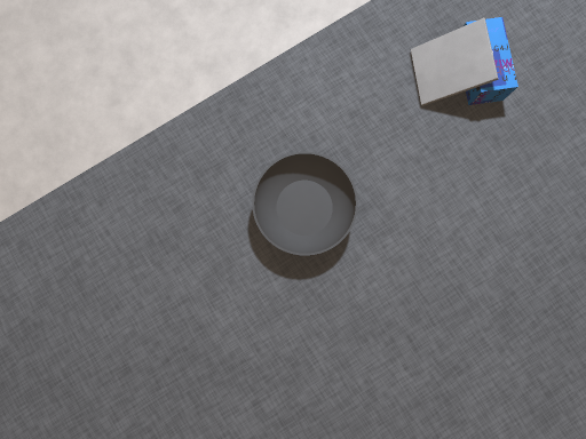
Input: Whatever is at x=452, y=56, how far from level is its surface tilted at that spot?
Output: About 35 deg
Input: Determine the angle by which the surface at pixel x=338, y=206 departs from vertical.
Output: About 56 deg
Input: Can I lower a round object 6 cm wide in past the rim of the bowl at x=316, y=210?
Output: Yes
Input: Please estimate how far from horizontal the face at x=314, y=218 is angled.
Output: About 0 deg
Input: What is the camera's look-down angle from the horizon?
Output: About 82 deg
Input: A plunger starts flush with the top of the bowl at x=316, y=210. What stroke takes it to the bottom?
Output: About 3 cm
